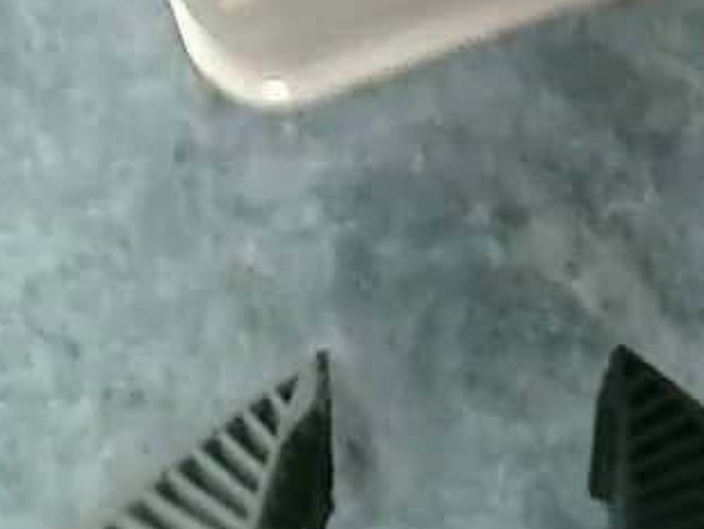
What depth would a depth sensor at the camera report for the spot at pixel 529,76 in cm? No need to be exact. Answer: 16 centimetres from the camera.
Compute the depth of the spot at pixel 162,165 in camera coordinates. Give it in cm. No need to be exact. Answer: Maybe 17 centimetres.
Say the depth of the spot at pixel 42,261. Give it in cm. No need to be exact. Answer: I'd estimate 17 centimetres.
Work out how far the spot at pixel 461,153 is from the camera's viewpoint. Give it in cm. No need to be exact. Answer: Estimated at 16 centimetres.
